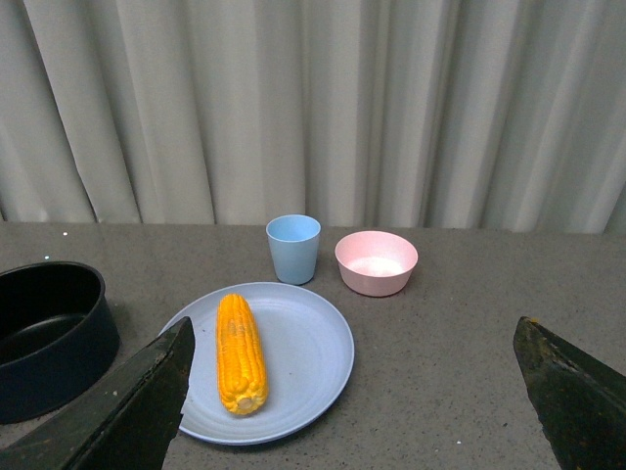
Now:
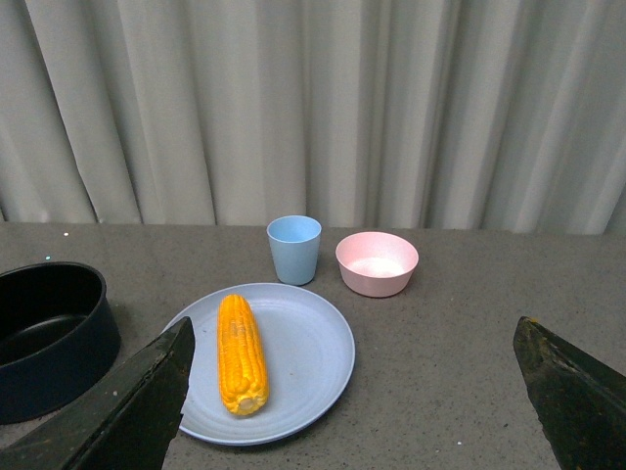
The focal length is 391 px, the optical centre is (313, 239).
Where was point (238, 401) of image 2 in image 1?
[237, 401]
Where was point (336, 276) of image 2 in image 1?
[336, 275]
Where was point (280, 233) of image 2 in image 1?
[279, 232]
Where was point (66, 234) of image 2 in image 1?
[65, 234]
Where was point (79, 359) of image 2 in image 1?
[78, 359]
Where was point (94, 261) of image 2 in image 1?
[93, 261]
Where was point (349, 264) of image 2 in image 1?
[349, 264]
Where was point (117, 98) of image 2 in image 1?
[116, 97]
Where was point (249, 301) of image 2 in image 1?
[248, 300]
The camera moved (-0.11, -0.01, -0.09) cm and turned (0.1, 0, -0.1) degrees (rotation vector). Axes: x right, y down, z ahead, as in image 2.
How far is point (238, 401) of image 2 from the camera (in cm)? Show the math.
Match in image 1: (237, 401)
Lens distortion: small
Without the rotation = (237, 401) rotated by (-0.1, 0, 0.1) degrees = (237, 402)
Parallax in x = 237 - 238 = -1 px, too small to triangulate
Depth ≈ 36.2 cm
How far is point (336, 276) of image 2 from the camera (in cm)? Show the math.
Match in image 1: (336, 275)
Lens distortion: small
Without the rotation = (336, 275) rotated by (-0.1, 0, 0.1) degrees = (336, 276)
Parallax in x = 336 - 336 = 0 px, too small to triangulate
Depth ≈ 59.6 cm
